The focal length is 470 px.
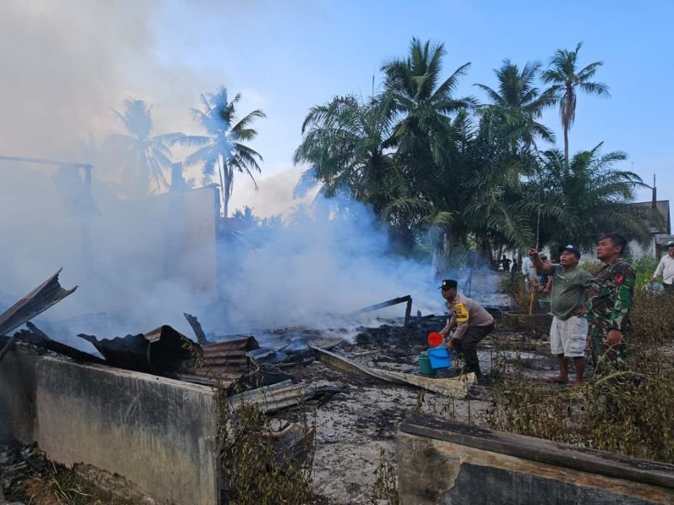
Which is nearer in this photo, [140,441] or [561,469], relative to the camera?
[561,469]

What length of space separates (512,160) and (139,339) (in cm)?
1651

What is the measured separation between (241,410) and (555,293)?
4061mm

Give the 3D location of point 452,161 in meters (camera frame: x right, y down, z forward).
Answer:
(4.37, -3.46, 18.03)

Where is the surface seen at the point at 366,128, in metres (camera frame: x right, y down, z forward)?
(1.08, -4.63, 17.66)

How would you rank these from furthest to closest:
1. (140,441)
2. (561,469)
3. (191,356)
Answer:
(191,356) > (140,441) > (561,469)

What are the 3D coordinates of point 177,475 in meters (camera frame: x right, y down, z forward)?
(-1.05, 1.47, 3.12)

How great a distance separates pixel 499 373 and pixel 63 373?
161 inches

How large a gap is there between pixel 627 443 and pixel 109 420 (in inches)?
135

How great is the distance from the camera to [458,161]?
1807 cm

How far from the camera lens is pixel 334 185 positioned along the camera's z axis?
1777 centimetres

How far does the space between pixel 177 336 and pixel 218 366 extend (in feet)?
1.86

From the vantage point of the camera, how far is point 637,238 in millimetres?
20672

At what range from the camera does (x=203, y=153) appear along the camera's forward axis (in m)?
23.8

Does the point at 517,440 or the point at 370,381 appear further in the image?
the point at 370,381

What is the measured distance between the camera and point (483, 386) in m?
5.87

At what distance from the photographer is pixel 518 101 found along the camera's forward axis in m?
26.1

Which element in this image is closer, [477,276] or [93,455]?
[93,455]

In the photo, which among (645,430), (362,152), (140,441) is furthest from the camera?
(362,152)

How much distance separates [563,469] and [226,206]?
25292mm

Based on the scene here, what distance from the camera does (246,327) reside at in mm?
10730

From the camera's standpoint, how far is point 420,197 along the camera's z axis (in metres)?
17.8

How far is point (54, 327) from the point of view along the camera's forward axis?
19.3 ft
